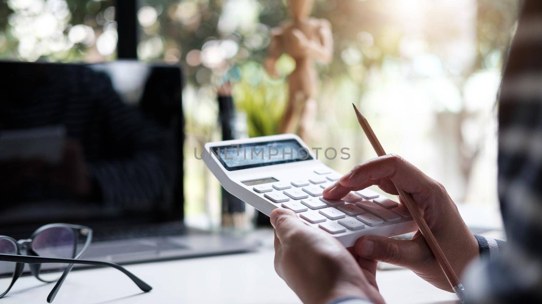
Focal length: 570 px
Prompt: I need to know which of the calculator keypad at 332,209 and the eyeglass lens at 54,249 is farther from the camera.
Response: The eyeglass lens.

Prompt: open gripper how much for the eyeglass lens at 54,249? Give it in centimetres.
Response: About 5.0 cm.

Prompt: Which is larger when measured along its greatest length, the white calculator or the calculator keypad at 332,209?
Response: The white calculator.

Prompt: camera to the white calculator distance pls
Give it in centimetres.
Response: About 47.2 cm.

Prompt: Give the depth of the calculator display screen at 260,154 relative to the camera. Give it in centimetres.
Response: About 51.3 cm.

